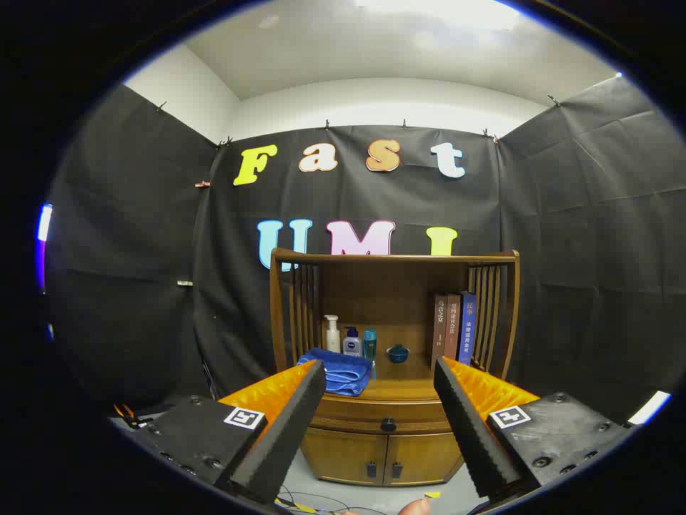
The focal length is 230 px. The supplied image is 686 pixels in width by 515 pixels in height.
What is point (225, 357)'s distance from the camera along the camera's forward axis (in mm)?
1200

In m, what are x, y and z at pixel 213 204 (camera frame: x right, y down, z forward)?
(-0.847, -0.392, 1.307)

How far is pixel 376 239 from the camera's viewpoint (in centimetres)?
115.0

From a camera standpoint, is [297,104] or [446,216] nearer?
[446,216]

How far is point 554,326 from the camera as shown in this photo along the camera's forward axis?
2.109ft

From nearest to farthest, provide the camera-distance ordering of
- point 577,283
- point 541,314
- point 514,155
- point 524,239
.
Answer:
point 577,283 < point 541,314 < point 524,239 < point 514,155

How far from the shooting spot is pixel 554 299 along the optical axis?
672 millimetres

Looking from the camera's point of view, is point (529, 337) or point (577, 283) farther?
point (529, 337)

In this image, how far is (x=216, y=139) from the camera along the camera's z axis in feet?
4.79

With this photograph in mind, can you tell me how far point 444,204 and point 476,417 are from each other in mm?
1230

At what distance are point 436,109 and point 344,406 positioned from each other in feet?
6.37

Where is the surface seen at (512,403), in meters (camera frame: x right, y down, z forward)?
(0.073, 0.076, 0.064)

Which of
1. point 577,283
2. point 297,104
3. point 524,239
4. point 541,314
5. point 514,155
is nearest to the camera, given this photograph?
point 577,283

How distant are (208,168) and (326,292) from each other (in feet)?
4.52

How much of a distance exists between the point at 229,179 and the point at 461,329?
62.22 inches

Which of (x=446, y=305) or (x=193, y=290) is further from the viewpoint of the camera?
(x=193, y=290)

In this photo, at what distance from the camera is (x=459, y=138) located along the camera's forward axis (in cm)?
119.0

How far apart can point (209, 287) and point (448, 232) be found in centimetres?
138.6

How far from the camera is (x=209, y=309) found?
1.22m

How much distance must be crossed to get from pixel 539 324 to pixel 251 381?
1.62 m

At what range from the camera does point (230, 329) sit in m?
1.22

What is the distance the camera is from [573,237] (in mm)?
606

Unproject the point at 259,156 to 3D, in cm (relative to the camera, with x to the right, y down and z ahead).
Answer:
(-58.1, -75.9, 134.8)
